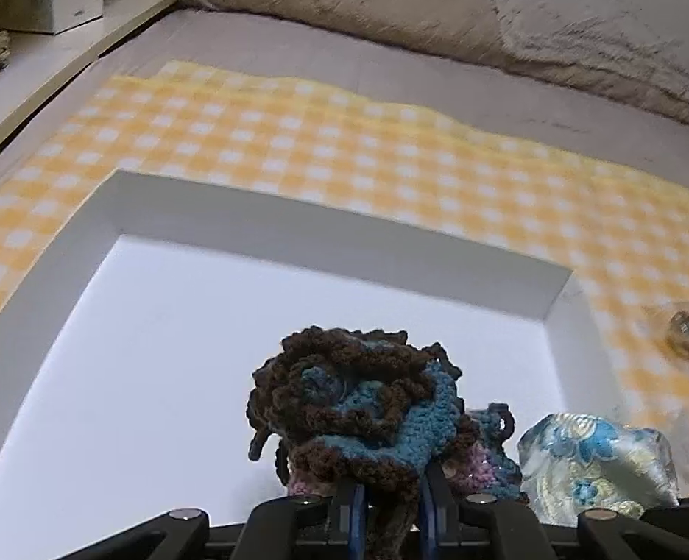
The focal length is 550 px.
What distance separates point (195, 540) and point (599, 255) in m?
0.450

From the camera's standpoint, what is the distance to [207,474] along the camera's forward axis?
0.236m

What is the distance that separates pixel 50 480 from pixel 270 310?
0.527 ft

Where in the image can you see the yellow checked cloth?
(396, 164)

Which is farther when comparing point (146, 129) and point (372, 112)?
point (372, 112)

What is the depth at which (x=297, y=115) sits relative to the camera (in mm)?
530

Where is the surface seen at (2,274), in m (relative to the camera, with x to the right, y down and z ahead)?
(-0.218, -0.010, 0.302)

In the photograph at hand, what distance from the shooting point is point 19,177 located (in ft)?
1.248

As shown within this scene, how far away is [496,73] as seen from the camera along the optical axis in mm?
784

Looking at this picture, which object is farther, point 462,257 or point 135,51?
point 135,51

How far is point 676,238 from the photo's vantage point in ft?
1.634

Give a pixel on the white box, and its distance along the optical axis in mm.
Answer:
(28, 326), 246 mm

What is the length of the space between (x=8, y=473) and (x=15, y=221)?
20.1 cm

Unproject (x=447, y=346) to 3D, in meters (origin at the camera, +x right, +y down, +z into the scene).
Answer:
(0.064, 0.041, 0.333)

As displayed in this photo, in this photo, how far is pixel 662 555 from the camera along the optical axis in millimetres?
71

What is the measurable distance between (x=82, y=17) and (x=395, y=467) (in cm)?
72.3

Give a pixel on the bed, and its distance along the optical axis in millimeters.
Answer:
[617, 120], 731 millimeters

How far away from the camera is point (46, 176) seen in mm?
386

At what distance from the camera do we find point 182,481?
230 millimetres

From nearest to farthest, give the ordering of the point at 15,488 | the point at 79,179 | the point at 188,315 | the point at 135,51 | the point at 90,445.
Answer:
1. the point at 15,488
2. the point at 90,445
3. the point at 188,315
4. the point at 79,179
5. the point at 135,51
